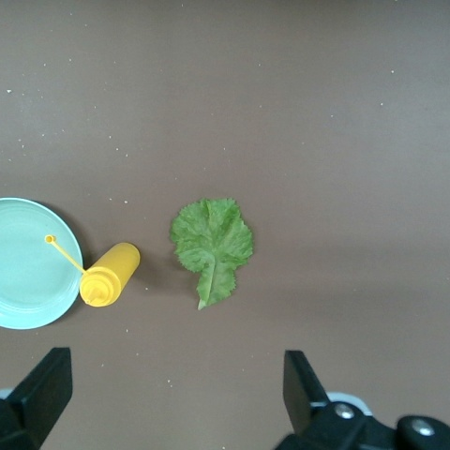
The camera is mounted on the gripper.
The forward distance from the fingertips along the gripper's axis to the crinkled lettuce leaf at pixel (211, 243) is 37.4 centimetres.
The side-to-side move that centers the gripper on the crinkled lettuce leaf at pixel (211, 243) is 2.4 centimetres to the right.
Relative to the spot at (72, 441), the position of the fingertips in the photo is higher.
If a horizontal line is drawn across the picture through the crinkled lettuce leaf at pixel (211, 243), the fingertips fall below it.
